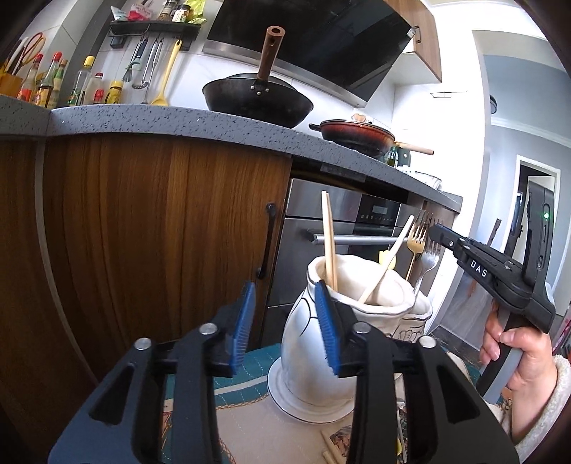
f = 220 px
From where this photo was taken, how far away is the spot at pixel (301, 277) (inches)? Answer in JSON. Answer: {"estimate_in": 19.8}
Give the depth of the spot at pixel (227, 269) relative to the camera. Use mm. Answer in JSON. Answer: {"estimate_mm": 407}
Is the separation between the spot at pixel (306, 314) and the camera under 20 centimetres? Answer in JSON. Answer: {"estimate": true}
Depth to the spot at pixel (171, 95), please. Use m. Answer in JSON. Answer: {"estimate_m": 0.666}
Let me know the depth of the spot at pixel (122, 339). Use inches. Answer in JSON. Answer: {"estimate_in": 13.2}
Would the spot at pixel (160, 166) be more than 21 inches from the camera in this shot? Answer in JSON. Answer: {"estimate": false}
